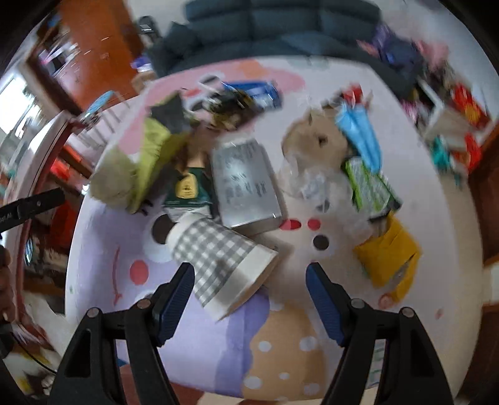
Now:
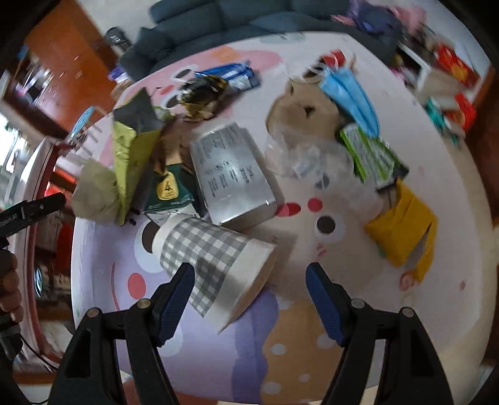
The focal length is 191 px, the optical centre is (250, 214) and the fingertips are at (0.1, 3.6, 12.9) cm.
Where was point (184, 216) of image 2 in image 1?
[200, 216]
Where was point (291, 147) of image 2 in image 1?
[301, 171]
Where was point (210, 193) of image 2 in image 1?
[226, 199]
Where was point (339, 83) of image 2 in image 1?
[353, 119]
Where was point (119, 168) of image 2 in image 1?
[145, 161]
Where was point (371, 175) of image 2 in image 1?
[366, 205]
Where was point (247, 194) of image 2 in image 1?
[258, 206]
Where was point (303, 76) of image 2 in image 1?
[322, 107]
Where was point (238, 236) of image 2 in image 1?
[246, 240]
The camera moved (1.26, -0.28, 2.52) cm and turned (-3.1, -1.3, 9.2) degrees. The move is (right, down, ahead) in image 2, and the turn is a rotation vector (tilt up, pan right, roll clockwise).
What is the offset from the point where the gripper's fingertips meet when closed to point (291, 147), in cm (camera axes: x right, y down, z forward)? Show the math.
Match in image 1: (301, 171)
Lens distortion: small
Without the rotation = (301, 171) rotated by (3.1, 1.3, -9.2) degrees = (298, 152)
Disparity in x = 298 - 291 = 7 px, too small to triangulate
Depth ~ 17.1 cm
Right of the camera ~ 3.9 cm
Down from the camera ~ -6.4 cm
Offset = (right, down, depth) - fingertips = (3.9, -6.4, 17.1) - (0.1, 3.6, 12.9) = (3.8, -10.0, 4.2) cm
Between the fingers? no
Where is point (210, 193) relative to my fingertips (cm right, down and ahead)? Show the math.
Match in image 1: (226, 199)
Lens distortion: small
Without the rotation = (226, 199) rotated by (3.1, 1.3, -9.2) degrees = (227, 192)
Disparity in x = 227 - 210 = 17 px
Pixels from centre = 227 - 250 = -23 px
Depth = (focal length * move right - pixels from centre * move ahead) / disparity = (191 * 1.26 - (-23) * 2.52) / 17 = (240.66 - (-57.96)) / 17 = 298.62 / 17 = 17.6 cm
Right of the camera = (x - centre x) * depth / focal length = (210 - 250) * 17.6 / 191 = -3.7 cm
Down from the camera = (y - centre y) * depth / focal length = (193 - 214) * 17.6 / 191 = -1.9 cm
Offset = (right, down, depth) - fingertips = (-3.7, -1.9, 17.6) - (0.1, 3.6, 12.9) = (-3.8, -5.5, 4.7) cm
Between the fingers? no
